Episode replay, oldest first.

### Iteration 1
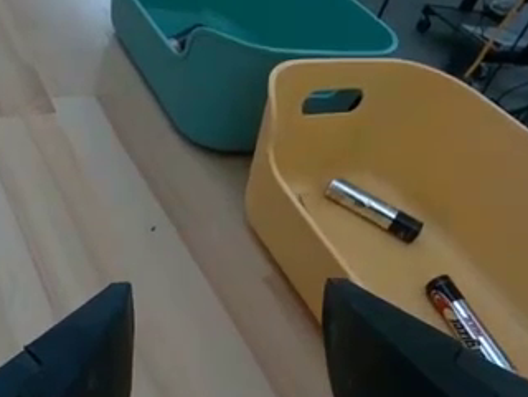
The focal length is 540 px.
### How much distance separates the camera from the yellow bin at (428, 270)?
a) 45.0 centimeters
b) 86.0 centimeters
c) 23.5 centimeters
c

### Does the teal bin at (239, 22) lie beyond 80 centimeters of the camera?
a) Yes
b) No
b

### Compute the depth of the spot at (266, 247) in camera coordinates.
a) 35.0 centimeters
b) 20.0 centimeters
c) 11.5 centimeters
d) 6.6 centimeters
b


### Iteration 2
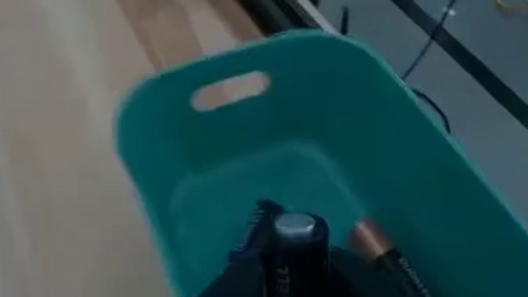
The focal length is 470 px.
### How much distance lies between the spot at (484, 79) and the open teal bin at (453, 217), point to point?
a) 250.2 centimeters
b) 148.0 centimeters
b

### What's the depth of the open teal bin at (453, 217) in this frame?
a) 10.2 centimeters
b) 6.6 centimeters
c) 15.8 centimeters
c

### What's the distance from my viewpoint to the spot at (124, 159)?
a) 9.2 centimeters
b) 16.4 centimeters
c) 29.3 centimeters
b

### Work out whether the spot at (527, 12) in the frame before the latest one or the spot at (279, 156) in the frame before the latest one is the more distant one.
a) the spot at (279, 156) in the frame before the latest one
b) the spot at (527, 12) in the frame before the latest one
b


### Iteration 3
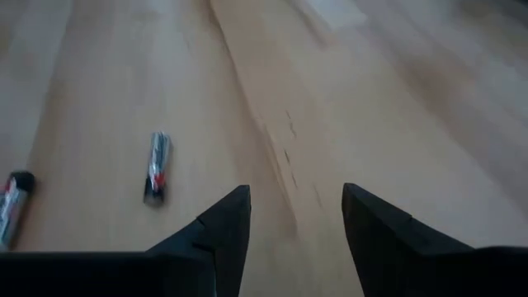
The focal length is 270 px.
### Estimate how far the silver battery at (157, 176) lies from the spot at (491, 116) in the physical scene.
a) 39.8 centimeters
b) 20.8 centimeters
b

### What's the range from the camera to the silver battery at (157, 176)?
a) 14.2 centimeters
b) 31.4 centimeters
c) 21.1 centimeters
a


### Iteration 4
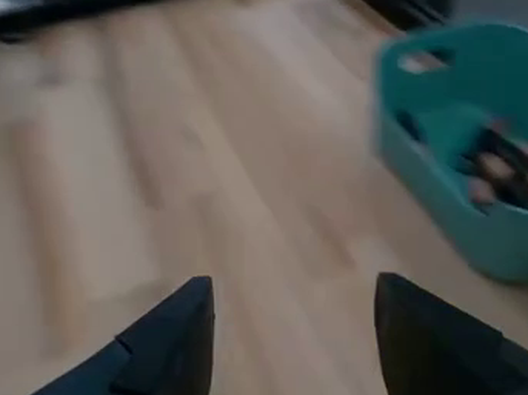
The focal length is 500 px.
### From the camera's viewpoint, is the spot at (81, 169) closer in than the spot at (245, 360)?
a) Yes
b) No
b


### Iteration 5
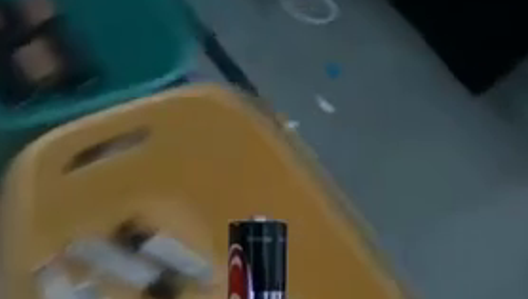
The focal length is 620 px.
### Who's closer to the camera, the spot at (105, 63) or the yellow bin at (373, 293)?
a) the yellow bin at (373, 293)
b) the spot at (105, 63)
a

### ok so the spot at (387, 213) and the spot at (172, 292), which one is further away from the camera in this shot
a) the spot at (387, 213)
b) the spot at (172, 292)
a

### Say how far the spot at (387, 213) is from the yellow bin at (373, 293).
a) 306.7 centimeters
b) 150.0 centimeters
b

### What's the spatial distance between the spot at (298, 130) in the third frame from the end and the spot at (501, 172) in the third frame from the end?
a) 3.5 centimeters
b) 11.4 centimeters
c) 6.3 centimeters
b

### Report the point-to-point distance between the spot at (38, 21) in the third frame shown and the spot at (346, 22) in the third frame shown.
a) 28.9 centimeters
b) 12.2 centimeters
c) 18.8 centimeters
a

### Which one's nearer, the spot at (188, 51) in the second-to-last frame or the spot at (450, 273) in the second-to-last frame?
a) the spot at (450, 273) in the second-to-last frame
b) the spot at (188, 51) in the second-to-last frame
a

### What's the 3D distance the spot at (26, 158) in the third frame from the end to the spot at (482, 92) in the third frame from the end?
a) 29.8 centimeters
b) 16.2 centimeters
a

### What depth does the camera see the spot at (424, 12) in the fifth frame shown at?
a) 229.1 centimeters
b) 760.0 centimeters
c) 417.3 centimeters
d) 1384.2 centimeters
a

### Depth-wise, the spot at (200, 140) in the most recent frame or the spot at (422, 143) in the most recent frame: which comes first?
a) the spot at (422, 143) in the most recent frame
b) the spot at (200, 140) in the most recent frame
b

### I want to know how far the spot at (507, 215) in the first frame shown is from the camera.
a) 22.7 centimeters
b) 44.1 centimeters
a

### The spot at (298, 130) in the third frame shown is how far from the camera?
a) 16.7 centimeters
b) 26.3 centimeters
a

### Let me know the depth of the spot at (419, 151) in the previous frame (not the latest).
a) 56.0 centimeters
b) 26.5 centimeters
b

